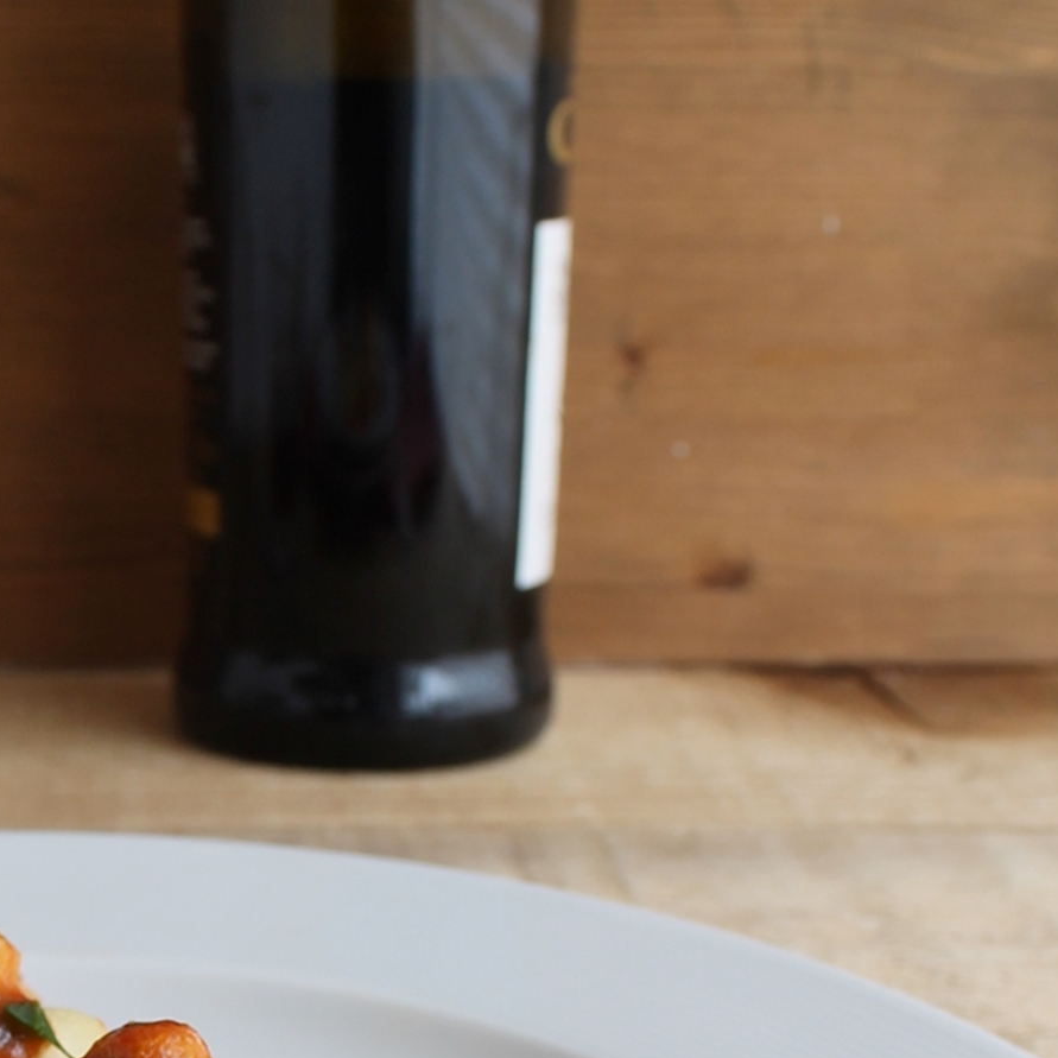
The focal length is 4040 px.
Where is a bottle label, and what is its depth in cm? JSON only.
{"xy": [544, 405], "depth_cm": 75.8}
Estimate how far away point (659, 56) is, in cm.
82.6
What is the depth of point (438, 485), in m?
0.756
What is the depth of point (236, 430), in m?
0.765
